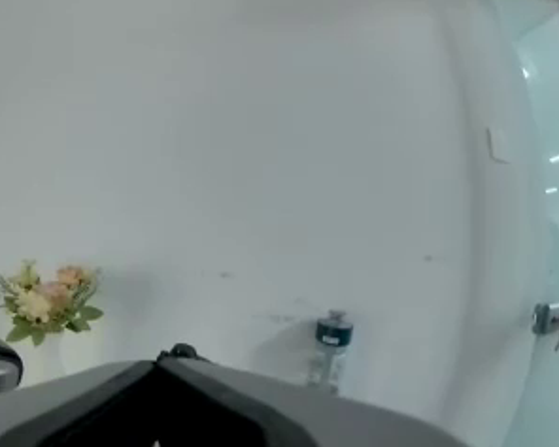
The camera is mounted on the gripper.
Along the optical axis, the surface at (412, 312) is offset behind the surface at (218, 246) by 11.7cm.
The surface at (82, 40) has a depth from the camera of 50.7cm.
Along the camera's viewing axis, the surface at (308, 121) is 64.2cm out.
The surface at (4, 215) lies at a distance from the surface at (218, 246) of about 50.1cm.
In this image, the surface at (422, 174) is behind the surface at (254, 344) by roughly 13.5cm.
